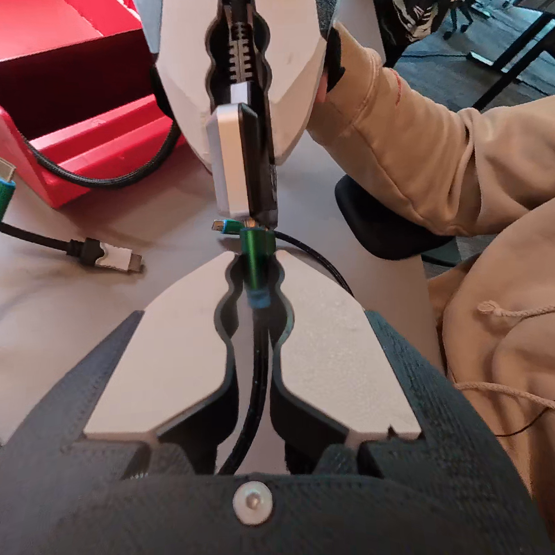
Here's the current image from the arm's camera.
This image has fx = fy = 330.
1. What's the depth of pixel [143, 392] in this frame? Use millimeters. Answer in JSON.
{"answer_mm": 69}
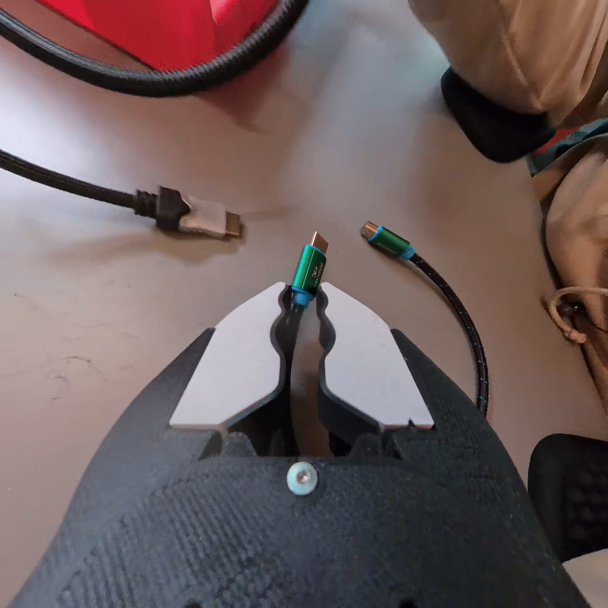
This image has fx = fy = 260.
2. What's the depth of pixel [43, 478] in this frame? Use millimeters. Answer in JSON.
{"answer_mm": 110}
